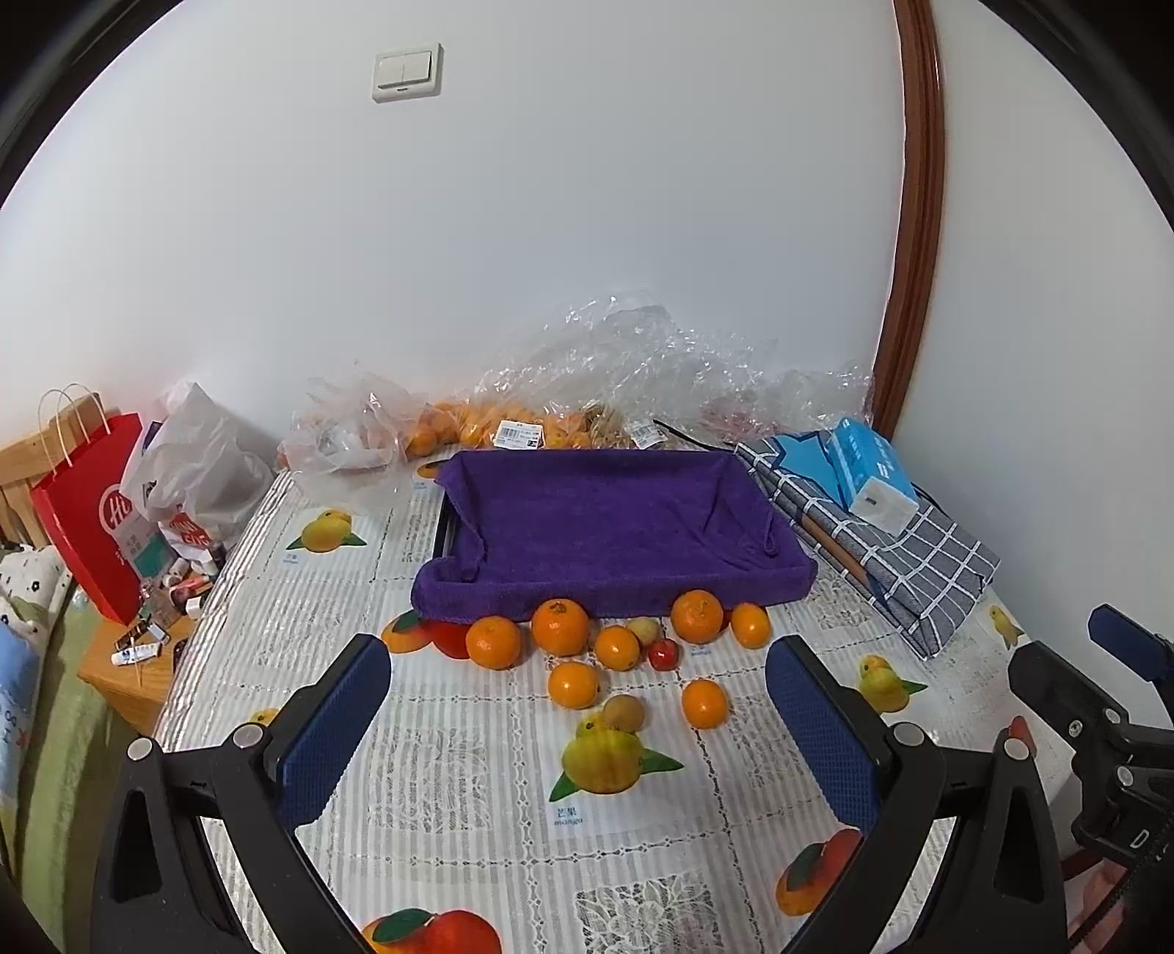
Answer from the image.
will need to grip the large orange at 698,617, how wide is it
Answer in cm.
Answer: 4.1cm
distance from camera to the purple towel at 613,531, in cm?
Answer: 44.1cm
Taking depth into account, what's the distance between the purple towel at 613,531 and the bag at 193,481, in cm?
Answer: 54.9cm
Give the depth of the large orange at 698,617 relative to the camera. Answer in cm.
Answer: 32.8cm
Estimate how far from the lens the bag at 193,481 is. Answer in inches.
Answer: 17.1in
